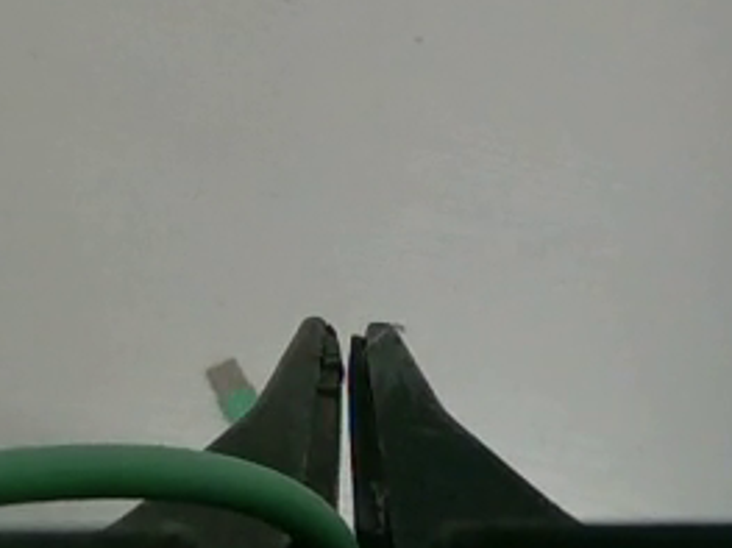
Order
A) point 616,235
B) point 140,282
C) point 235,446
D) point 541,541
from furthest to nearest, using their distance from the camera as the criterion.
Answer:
point 616,235, point 140,282, point 235,446, point 541,541

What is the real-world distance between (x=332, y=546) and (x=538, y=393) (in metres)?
0.38

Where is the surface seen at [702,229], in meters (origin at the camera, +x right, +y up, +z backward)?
(0.147, 0.020, -0.479)

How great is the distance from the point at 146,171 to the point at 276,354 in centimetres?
9.4

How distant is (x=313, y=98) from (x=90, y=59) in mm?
97

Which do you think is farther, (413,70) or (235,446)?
(413,70)

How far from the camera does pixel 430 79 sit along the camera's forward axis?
1.572 ft

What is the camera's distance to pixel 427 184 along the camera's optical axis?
18.40 inches

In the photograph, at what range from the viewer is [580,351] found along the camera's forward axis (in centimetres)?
45.9

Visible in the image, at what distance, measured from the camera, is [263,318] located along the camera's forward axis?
44.6cm

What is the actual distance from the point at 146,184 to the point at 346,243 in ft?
0.28

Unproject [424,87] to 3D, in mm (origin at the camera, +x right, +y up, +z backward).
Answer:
(26, 82, -478)

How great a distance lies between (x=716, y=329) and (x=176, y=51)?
26.0 centimetres

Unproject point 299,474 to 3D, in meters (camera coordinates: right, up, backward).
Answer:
(-0.006, -0.017, -0.094)

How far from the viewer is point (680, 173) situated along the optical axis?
484 mm

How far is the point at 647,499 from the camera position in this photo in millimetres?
449

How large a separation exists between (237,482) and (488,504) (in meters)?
0.02

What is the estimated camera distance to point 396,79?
18.79 inches

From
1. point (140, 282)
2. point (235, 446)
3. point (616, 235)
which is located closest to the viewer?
point (235, 446)

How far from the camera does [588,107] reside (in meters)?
0.49

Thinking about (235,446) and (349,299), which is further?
(349,299)

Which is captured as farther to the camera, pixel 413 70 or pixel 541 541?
pixel 413 70

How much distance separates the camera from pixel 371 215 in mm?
461
